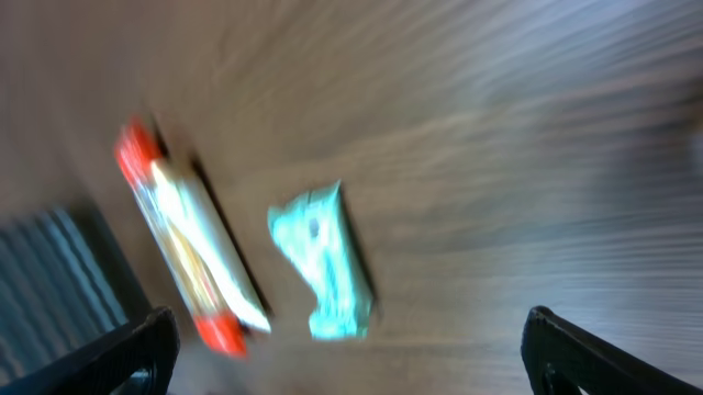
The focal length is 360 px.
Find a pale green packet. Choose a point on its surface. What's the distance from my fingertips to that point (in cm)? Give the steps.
Where the fingertips would meet: pixel (347, 326), depth ≈ 9.5 cm
Pale green packet: pixel (309, 226), depth ≈ 28.9 cm
Ahead = object depth − fingertip depth = 28.9 − 9.5 = 19.4 cm
Right of the fingertips ≈ -3.1 cm
Down from the fingertips ≈ -1.0 cm
Distance = √(ahead² + right² + down²) = √(19.4² + (-3.1)² + (-1.0)²) = 19.7 cm
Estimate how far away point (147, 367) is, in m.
0.082
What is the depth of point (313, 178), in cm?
29.8
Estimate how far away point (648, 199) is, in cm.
17.0
